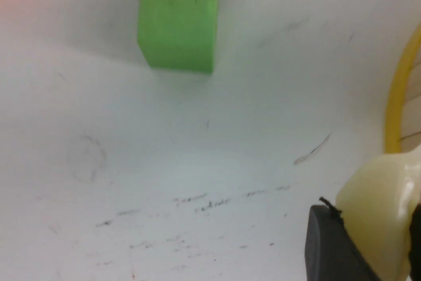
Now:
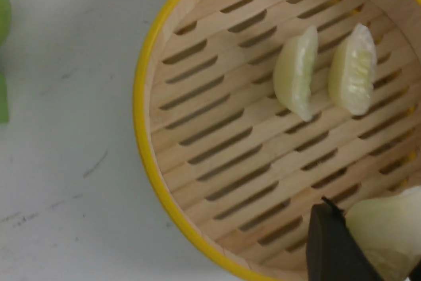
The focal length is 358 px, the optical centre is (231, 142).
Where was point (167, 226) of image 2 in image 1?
hidden
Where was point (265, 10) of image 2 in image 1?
out of view
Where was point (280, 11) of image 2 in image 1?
out of view
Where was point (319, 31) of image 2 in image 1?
out of view
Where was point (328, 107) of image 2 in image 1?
out of view
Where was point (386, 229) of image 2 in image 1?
moved
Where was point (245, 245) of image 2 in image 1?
out of view
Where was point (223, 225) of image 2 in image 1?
out of view
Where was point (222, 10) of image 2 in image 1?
out of view
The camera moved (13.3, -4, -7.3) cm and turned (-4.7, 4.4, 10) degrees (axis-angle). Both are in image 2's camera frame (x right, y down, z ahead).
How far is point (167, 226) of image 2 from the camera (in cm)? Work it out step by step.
In image 1: hidden, so can't triangulate
Depth ≈ 27.1 cm
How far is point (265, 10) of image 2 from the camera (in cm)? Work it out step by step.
In image 1: out of view, so can't triangulate
Depth ≈ 26.9 cm
